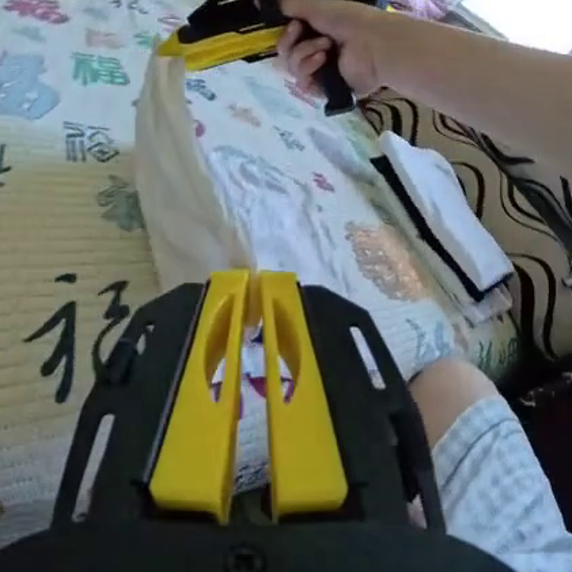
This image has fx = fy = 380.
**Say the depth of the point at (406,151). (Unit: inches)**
Roughly 33.5 inches from the viewpoint.

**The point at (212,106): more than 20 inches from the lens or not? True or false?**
true

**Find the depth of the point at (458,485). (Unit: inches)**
Depth: 14.0 inches.

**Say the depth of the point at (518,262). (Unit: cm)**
I'd say 97.2 centimetres.

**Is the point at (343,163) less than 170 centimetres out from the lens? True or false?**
true

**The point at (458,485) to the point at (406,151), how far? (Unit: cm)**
Around 73.1 centimetres, point to point.

